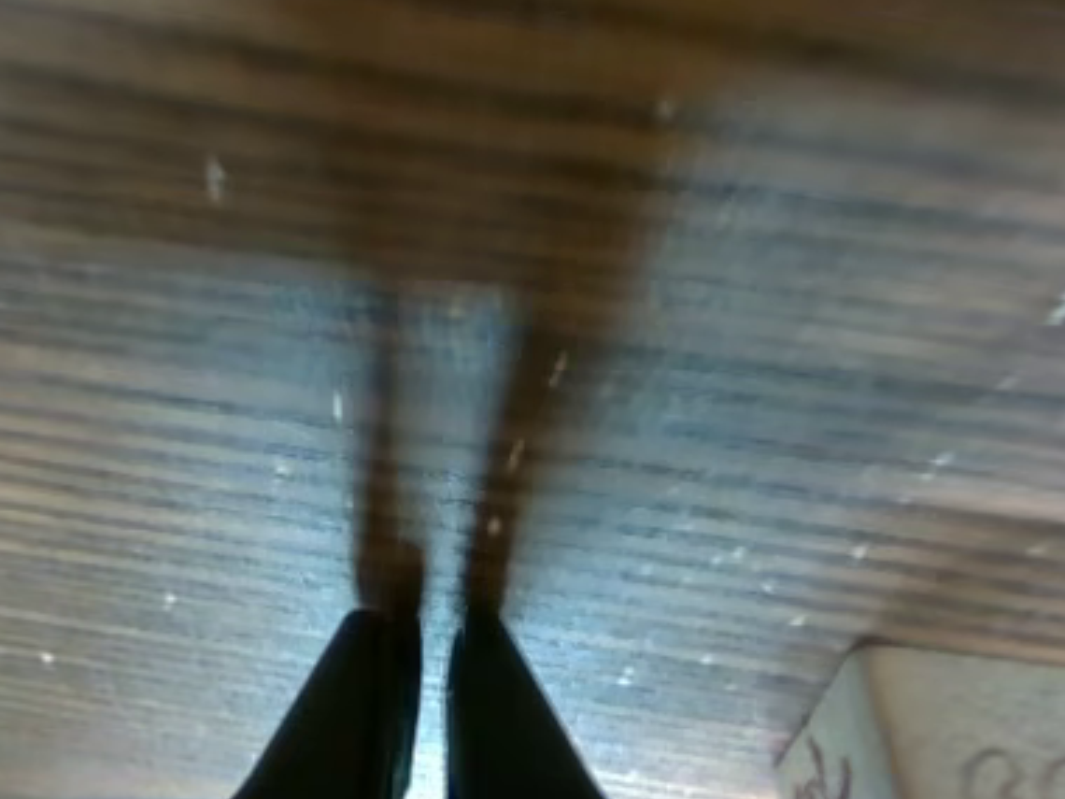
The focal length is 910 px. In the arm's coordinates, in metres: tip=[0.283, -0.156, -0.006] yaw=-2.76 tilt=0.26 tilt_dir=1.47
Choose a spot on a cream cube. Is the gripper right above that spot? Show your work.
Cream cube: at (1004, 744)
Going straight down, the gripper lands at: (397, 629)
Offset right in the picture ≈ 0.056 m
Offset up in the picture ≈ 0.006 m, ignoring height (the point only appears below the landing spot because of the viewpoint)
Picture right, in the arm's axes = (cos(yaw), sin(yaw)) = (cos(-2.76), sin(-2.76)) = (-0.928, -0.372)
Picture up, in the arm's axes = (-sin(yaw), cos(yaw)) = (0.372, -0.928)
Move = offset right × picture right + offset up × picture up = 0.056 × (-0.928, -0.372) + 0.006 × (0.372, -0.928) = (-0.050, -0.026) m
New position = tip + move = (0.283, -0.156) + (-0.050, -0.026) = (0.233, -0.182) m
Distance to move = √((-0.050)² + (-0.026)²) = 0.056 m
Lined up (within 0.02 m)? 0.056 ≥ 0.02, so no
